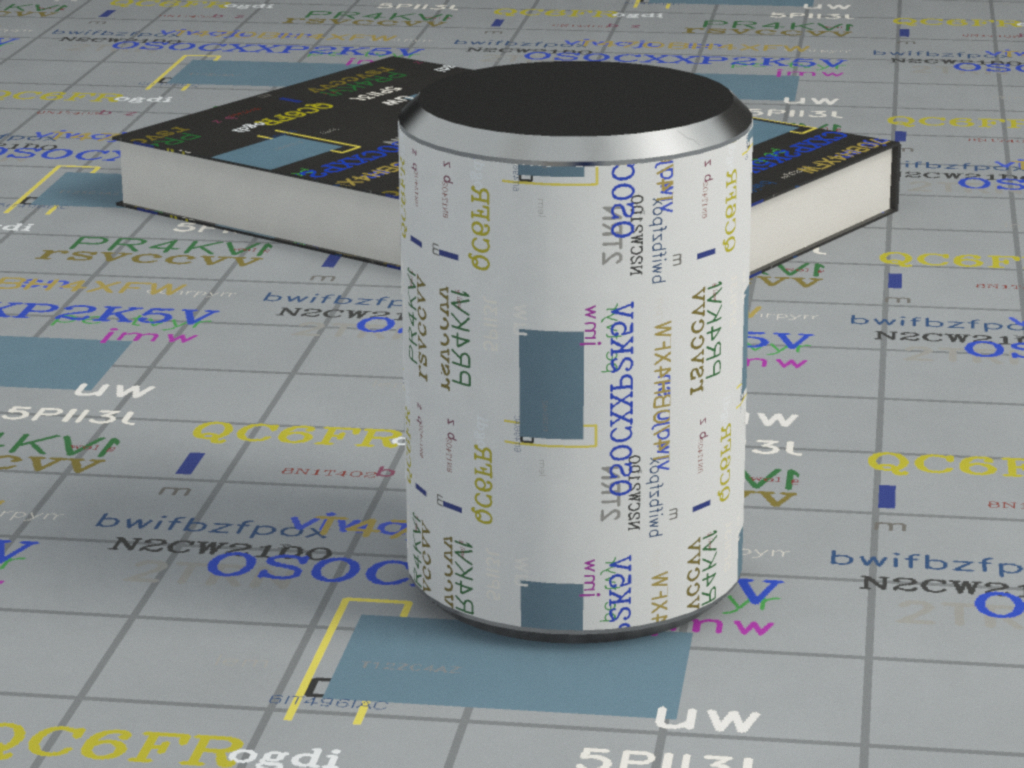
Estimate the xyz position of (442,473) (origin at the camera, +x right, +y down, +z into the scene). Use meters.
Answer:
(-0.015, 0.019, 0.566)

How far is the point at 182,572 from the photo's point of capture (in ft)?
1.986

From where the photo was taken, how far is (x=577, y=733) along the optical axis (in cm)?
53.1

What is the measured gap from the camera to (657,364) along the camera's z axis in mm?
547

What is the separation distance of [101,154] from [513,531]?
0.429 meters

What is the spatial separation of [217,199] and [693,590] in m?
0.333

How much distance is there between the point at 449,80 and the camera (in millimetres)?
577

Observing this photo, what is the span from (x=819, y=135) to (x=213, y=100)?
0.260 meters

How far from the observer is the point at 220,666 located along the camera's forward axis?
0.560 meters

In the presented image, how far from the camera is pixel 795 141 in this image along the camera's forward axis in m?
0.866

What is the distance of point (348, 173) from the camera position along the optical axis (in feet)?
2.735

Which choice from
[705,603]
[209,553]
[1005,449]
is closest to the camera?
[705,603]

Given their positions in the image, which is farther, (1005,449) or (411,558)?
(1005,449)

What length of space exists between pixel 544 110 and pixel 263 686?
0.131 metres

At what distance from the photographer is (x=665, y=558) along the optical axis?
0.563 metres

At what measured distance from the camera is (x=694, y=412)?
556 millimetres

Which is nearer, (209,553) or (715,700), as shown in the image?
(715,700)

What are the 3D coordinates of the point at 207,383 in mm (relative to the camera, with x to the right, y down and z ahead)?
(-82, 0, 723)

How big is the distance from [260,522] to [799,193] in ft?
0.846

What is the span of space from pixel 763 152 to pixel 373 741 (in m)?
0.372

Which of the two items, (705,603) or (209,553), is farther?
(209,553)

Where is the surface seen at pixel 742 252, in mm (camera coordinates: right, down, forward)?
(48, -27, 560)

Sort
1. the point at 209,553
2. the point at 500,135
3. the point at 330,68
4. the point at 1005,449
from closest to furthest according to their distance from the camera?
the point at 500,135, the point at 209,553, the point at 1005,449, the point at 330,68
